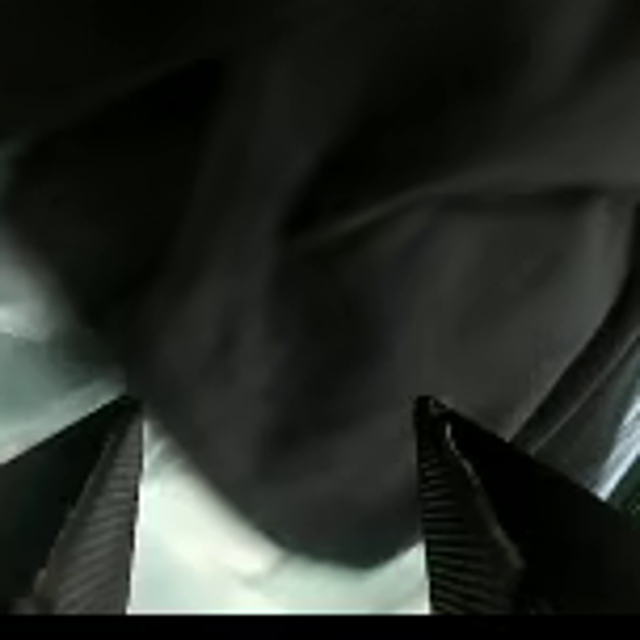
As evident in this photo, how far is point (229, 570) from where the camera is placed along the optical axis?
0.258 m

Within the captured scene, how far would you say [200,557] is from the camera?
24.3cm

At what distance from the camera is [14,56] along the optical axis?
127 millimetres

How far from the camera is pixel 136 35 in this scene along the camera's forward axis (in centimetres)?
14.0

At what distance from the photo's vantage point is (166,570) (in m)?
0.233

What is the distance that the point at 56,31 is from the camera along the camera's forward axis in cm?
12.9

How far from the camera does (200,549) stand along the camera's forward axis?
241 millimetres

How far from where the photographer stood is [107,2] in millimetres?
133
